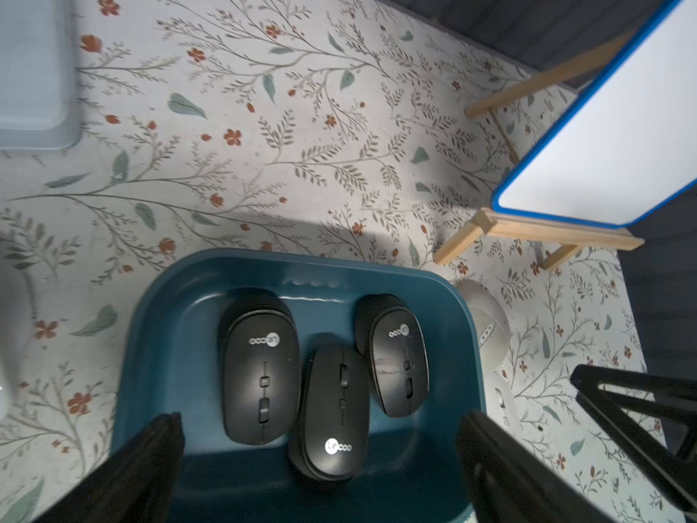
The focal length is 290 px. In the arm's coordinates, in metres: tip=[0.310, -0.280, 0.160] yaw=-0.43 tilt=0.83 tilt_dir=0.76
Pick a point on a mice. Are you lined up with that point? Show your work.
Mice: at (260, 376)
Spot straight below the gripper: (251, 388)
Gap right in the image ≈ 0.007 m
Gap up in the image ≈ 0.007 m
Image right, in the arm's axes = (cos(yaw), sin(yaw)) = (cos(-0.43), sin(-0.43)) = (0.909, -0.417)
Image up, in the arm's axes = (-sin(yaw), cos(yaw)) = (0.417, 0.909)
Move = gap right × image right + gap up × image up = 0.007 × (0.909, -0.417) + 0.007 × (0.417, 0.909) = (0.009, 0.003) m
Goal = tip + move = (0.310, -0.280) + (0.009, 0.003) = (0.319, -0.277) m
Distance to move = √(0.009² + 0.003²) = 0.009 m
Lined up (within 0.02 m)? 0.009 < 0.02, so yes
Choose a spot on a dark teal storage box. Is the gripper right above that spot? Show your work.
Dark teal storage box: at (151, 317)
Spot straight below the gripper: (251, 388)
Gap right in the image ≈ -0.063 m
Gap up in the image ≈ 0.041 m
Image right, in the arm's axes = (cos(yaw), sin(yaw)) = (cos(-0.43), sin(-0.43)) = (0.909, -0.417)
Image up, in the arm's axes = (-sin(yaw), cos(yaw)) = (0.417, 0.909)
Move = gap right × image right + gap up × image up = -0.063 × (0.909, -0.417) + 0.041 × (0.417, 0.909) = (-0.040, 0.064) m
Goal = tip + move = (0.310, -0.280) + (-0.040, 0.064) = (0.270, -0.216) m
Distance to move = √((-0.040)² + 0.064²) = 0.075 m
Lined up (within 0.02 m)? 0.075 ≥ 0.02, so no
